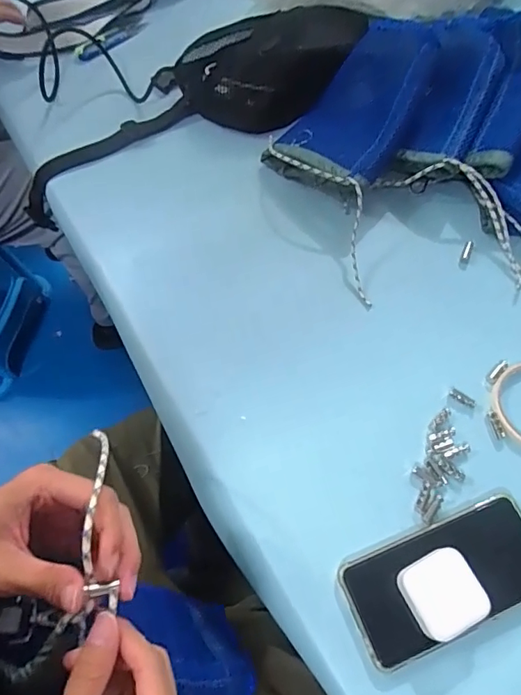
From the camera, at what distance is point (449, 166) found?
1.703 ft

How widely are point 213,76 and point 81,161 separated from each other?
0.621ft

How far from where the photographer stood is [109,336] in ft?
3.678

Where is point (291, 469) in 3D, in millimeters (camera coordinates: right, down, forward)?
(28, 111, 436)

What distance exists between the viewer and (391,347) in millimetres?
480

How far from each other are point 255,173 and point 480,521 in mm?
441

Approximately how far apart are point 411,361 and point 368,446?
0.319ft

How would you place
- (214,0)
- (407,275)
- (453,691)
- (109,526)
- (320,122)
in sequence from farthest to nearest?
(214,0) → (320,122) → (407,275) → (453,691) → (109,526)

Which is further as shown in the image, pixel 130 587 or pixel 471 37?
pixel 471 37

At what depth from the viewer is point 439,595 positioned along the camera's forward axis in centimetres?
36.4

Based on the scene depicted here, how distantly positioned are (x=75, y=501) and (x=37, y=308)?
1134 mm

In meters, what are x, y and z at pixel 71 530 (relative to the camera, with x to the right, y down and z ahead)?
(-0.130, 0.126, 0.331)

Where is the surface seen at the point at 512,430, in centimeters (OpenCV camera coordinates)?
(23.6, 7.7, 45.0)

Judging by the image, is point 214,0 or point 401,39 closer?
point 401,39

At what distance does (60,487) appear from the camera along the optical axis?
308 millimetres

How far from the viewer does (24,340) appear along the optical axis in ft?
4.134

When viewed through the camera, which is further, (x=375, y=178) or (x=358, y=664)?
(x=375, y=178)

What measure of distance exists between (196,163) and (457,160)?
301 millimetres

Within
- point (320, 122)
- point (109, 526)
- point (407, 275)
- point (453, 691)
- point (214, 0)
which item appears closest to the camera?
point (109, 526)

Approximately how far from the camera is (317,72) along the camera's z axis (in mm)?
593

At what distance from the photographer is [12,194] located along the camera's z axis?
0.786 metres

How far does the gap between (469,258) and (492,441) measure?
8.05 inches

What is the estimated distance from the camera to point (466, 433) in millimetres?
445
